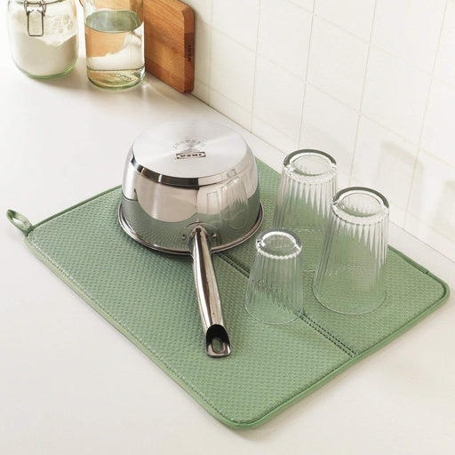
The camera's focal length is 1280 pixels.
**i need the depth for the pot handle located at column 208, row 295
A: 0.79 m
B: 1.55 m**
B

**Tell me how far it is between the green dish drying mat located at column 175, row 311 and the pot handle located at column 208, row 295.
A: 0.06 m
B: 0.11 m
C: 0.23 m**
A

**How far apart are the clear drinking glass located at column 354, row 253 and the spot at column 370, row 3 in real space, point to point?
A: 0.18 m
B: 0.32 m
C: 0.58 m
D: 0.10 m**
B

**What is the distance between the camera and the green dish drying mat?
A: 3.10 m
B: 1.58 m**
B

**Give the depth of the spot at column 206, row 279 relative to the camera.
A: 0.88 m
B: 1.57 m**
B

